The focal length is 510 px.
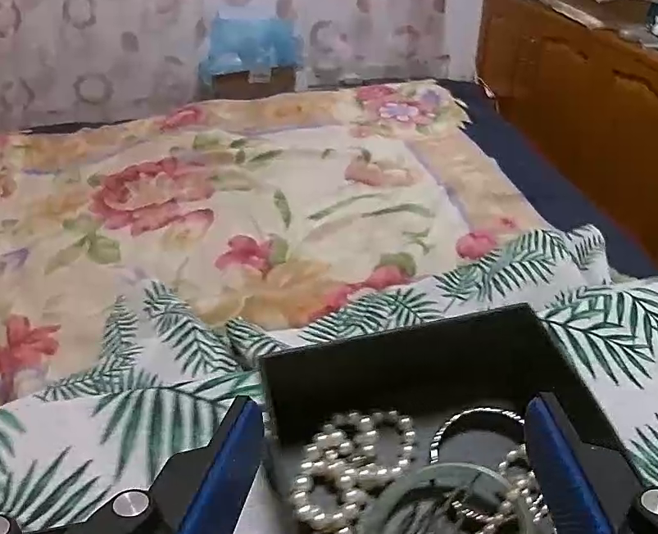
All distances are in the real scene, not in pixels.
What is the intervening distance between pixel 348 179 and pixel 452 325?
796mm

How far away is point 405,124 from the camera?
1197 mm

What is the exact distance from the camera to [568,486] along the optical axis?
0.260ft

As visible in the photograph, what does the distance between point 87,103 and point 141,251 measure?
4.228 ft

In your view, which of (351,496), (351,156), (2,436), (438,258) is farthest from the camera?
(351,156)

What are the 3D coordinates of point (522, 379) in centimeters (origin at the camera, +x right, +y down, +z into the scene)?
(9.2, 5.4, 22.5)

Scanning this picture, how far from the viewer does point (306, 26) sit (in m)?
1.80

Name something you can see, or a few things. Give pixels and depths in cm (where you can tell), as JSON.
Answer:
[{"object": "pale green bangle", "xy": [437, 503]}, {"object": "thin metal ring", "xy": [474, 426]}, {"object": "black jewelry box", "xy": [397, 348], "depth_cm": 21.7}, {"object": "floral cover", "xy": [200, 193], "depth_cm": 95.6}, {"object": "pearl necklace", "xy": [347, 479]}]

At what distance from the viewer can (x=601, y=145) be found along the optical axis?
4.665ft

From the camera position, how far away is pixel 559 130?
1.62m

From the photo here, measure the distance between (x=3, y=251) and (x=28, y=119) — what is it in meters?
1.21

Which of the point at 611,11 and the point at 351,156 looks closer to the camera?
the point at 351,156

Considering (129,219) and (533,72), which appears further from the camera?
(533,72)

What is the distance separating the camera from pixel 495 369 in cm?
23.4

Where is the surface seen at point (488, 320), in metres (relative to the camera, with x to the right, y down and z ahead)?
(0.072, 0.024, 0.220)

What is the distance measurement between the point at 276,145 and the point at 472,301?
24.54 inches

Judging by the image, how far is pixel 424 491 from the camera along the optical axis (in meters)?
0.21

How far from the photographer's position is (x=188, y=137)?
1139mm
